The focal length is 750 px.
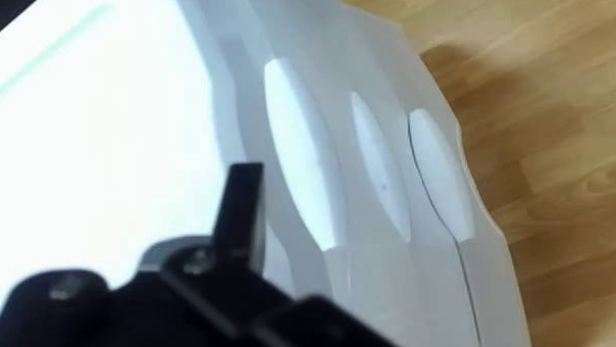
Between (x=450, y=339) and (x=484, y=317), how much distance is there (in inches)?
2.14

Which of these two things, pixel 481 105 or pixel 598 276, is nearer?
pixel 598 276

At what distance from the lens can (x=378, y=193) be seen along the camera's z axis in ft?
1.124

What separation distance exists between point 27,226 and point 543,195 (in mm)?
348

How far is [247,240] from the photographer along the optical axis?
0.421 ft

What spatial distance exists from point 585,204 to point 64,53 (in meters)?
0.360

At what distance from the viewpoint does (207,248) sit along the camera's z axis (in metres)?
0.122

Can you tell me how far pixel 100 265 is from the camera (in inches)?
14.66

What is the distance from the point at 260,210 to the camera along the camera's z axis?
137 millimetres

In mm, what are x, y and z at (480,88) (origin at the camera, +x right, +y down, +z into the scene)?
(134, -66, 571)

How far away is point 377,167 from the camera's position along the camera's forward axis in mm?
346

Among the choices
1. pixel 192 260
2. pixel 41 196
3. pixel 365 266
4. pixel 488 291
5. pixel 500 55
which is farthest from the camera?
pixel 500 55

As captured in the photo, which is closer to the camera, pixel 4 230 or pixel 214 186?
pixel 214 186

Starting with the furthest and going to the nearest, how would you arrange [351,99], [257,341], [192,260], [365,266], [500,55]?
[500,55]
[351,99]
[365,266]
[192,260]
[257,341]

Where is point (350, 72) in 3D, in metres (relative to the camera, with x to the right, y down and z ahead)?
(0.022, -0.053, 0.392)

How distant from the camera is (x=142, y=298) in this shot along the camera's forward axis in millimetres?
117

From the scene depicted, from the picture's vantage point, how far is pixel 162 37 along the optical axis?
1.112 ft

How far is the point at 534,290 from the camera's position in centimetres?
54.7

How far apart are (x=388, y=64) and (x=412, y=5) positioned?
165 millimetres

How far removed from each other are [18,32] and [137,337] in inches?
12.96

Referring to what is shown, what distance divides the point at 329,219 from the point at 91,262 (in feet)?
0.453

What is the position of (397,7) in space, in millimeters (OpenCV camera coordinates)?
(75, -139, 613)

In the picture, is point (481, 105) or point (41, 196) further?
point (481, 105)
